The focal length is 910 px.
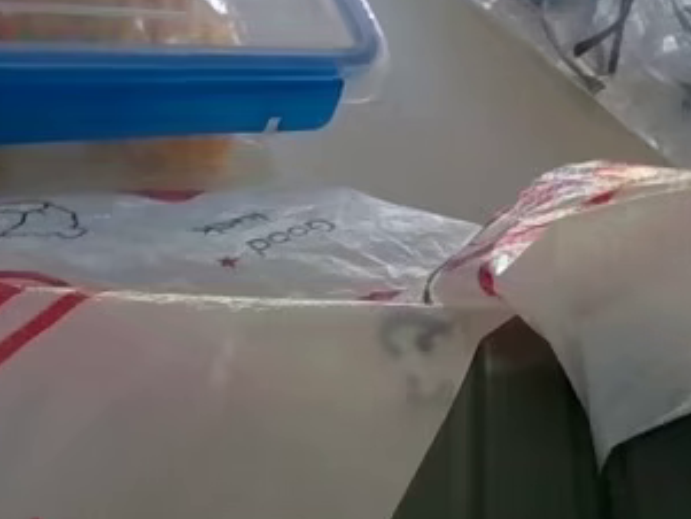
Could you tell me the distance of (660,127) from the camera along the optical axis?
0.441 meters

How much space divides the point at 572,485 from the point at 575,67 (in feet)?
1.334

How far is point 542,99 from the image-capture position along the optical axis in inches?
16.43

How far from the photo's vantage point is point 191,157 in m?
0.296

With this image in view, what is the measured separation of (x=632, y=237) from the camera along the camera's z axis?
0.258ft

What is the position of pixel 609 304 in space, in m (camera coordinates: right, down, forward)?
(0.022, 0.004, 0.075)

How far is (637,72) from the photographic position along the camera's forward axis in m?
0.454

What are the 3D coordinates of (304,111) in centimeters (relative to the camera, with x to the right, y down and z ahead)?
(-1.1, -4.0, 24.7)

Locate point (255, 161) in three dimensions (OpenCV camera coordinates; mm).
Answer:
(-30, -33, 316)

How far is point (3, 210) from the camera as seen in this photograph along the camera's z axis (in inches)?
7.70

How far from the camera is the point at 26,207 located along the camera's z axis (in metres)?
0.199

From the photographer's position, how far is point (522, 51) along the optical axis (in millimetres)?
435

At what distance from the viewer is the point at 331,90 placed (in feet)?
0.803
